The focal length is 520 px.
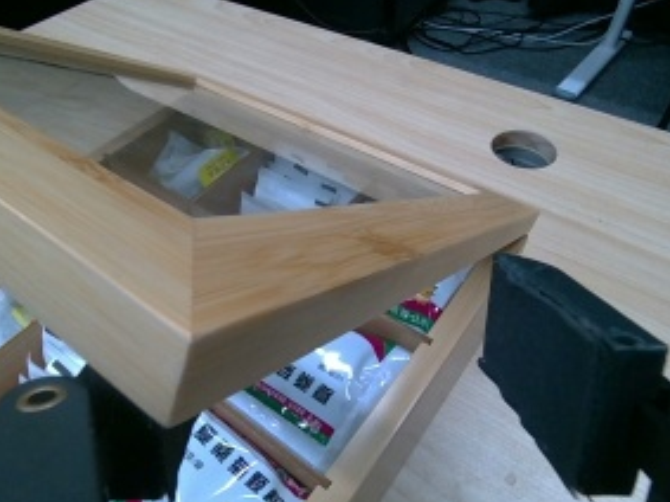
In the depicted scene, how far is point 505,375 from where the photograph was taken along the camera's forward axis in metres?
0.092

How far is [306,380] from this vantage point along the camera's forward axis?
199 millimetres

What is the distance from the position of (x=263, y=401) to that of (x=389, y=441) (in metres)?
0.051

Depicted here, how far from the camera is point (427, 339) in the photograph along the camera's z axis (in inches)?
7.93

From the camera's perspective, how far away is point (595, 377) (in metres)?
0.072

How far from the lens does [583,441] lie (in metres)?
0.074

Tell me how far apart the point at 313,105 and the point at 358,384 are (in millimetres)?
307

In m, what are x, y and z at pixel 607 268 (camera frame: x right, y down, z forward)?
(0.168, 0.011, 0.327)

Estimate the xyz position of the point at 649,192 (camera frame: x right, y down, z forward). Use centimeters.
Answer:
(22.0, -4.1, 37.3)

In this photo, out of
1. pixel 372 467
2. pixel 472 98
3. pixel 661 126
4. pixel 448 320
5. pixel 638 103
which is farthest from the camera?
pixel 638 103

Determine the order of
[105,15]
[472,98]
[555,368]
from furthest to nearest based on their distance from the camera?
[105,15]
[472,98]
[555,368]

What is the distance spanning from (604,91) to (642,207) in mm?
1458

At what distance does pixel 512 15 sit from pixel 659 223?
191.5 centimetres

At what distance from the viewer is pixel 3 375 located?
0.655 ft

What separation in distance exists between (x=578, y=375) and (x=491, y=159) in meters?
0.344

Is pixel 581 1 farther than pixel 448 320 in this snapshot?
Yes

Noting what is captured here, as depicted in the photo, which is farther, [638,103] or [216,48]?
[638,103]

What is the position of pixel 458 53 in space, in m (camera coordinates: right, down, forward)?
(0.421, -0.682, 1.803)

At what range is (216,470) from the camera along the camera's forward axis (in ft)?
0.575

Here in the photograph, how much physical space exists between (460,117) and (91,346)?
1.351 ft

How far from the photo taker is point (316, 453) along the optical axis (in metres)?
0.182

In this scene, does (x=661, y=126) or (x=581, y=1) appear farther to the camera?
(x=581, y=1)

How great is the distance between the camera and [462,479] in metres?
0.242
